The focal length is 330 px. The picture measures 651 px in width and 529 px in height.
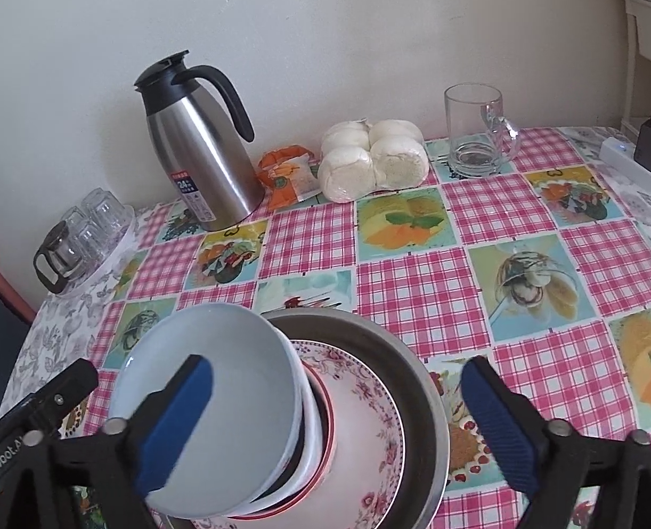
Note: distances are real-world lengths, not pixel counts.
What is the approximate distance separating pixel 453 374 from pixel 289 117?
1.588ft

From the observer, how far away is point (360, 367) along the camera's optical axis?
0.228 metres

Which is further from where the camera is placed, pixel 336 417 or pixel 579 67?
pixel 579 67

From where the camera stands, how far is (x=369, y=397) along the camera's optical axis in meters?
0.222

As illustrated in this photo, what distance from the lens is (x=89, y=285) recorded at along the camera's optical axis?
0.535 meters

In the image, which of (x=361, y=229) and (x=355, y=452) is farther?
(x=361, y=229)

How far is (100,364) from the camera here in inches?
15.12

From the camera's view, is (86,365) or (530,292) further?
(530,292)

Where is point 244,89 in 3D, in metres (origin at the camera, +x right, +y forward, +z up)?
(-0.142, 0.499, 0.303)

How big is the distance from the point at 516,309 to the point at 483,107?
0.243m

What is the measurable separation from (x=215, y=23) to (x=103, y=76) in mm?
264

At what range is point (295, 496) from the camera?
0.140 metres

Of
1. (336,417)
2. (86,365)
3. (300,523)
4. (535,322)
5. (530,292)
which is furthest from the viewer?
(530,292)

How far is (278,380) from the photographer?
0.145 m

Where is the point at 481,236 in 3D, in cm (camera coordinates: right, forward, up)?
(17.7, 34.2, 3.2)

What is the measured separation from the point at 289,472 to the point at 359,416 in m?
0.106

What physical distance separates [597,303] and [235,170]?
19.64 inches

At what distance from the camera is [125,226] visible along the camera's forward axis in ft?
2.003

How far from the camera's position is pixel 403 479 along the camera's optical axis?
164 millimetres

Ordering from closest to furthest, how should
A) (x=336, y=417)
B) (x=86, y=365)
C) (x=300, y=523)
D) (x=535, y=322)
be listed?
(x=86, y=365) < (x=300, y=523) < (x=336, y=417) < (x=535, y=322)

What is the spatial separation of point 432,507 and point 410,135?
419mm

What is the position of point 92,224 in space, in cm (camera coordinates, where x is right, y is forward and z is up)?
(-47.0, 53.7, 8.1)

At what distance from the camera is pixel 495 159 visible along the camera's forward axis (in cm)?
39.0
